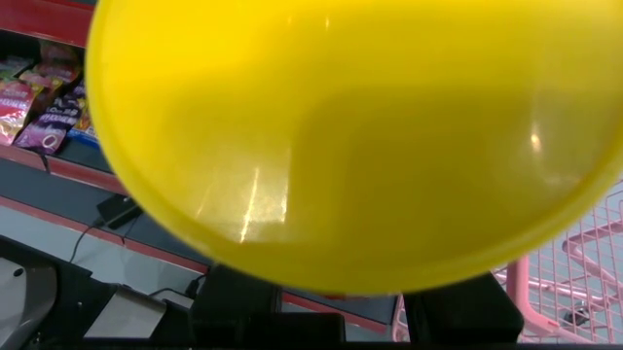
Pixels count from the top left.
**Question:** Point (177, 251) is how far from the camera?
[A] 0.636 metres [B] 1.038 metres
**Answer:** [B]

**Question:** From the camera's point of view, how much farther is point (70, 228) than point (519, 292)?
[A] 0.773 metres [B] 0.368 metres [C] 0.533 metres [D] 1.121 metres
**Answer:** [A]

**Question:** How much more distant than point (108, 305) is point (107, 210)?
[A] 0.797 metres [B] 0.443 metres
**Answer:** [A]

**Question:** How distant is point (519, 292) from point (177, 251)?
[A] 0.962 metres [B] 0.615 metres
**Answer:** [A]

